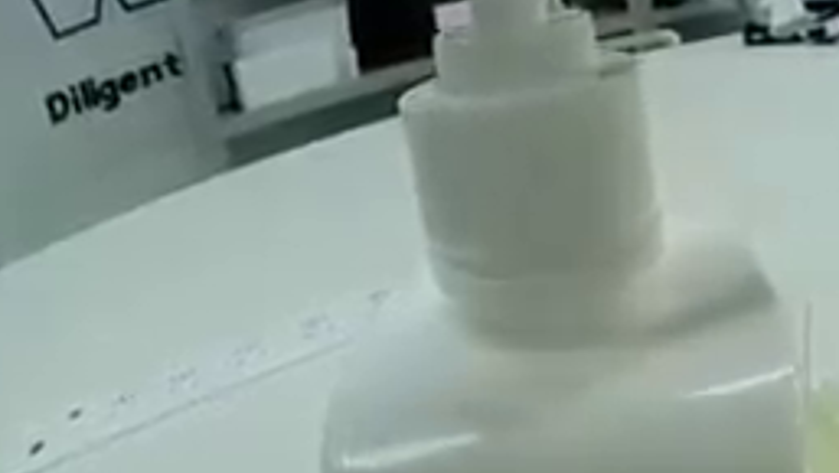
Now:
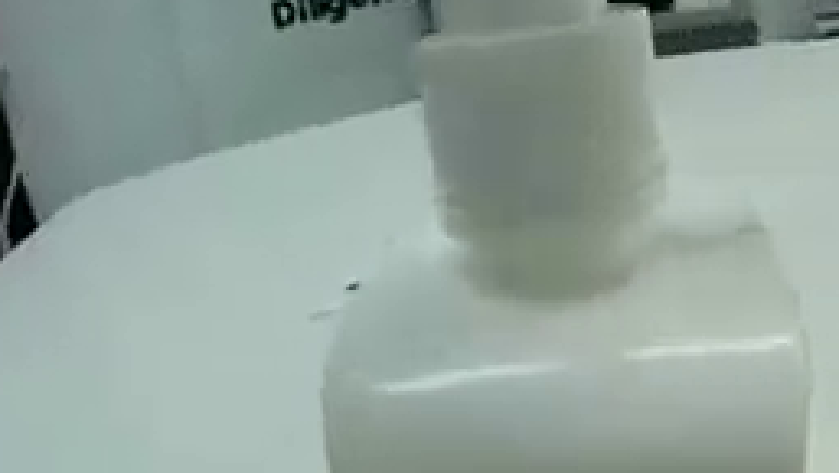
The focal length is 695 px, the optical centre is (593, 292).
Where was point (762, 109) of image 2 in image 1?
hidden
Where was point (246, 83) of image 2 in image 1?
[30, 183]
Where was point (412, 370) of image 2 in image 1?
moved
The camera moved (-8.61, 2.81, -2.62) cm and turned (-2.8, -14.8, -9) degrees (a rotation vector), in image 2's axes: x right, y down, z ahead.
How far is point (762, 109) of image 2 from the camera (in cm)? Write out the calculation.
In image 1: hidden, so can't triangulate
Depth ≈ 65.9 cm
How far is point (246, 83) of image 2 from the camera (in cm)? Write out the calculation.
In image 1: (30, 183)
Lens distortion: too large to triangulate
Depth ≈ 229.0 cm
